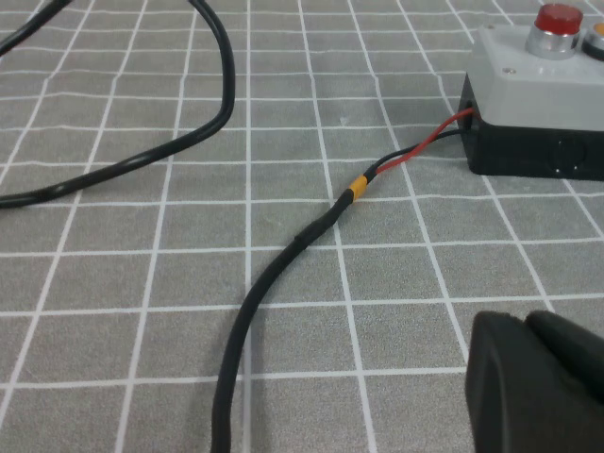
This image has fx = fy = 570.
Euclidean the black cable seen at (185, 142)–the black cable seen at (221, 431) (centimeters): 15.7
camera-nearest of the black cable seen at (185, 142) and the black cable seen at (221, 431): black cable seen at (221, 431)
